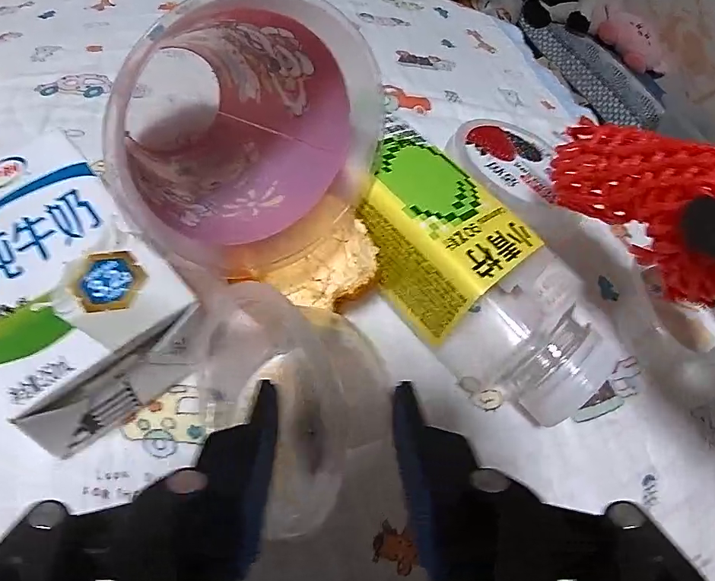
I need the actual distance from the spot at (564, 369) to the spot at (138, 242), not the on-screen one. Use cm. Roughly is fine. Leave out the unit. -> 15
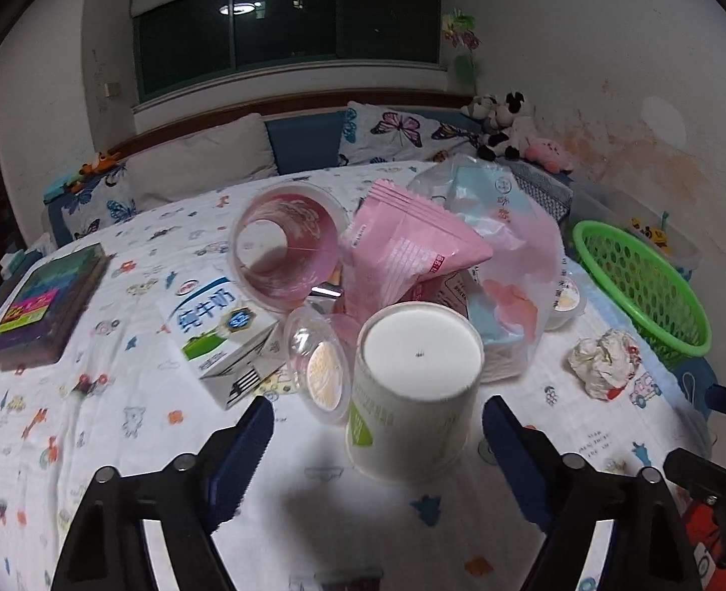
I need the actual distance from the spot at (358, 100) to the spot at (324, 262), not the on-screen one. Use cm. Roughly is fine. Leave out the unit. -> 147
